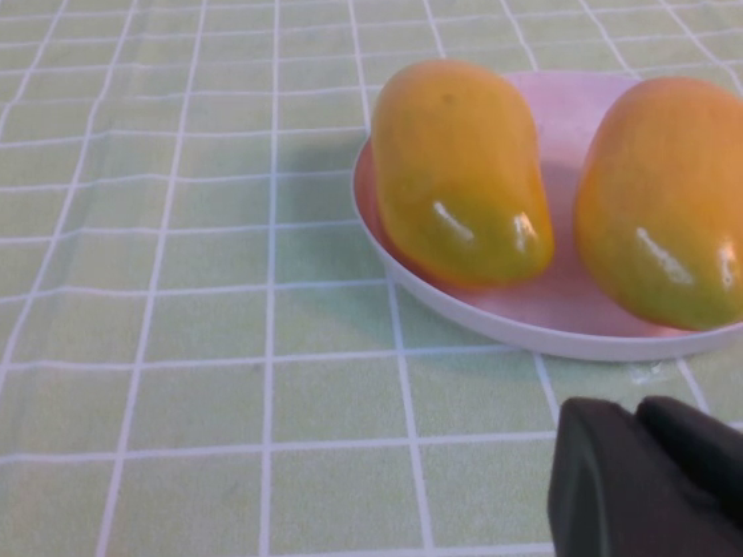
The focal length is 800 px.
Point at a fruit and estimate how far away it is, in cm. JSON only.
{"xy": [455, 141], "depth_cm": 29.2}
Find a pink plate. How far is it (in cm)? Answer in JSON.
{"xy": [558, 314], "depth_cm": 29.6}
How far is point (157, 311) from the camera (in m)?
0.313
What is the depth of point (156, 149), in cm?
40.1
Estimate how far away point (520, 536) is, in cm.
23.3
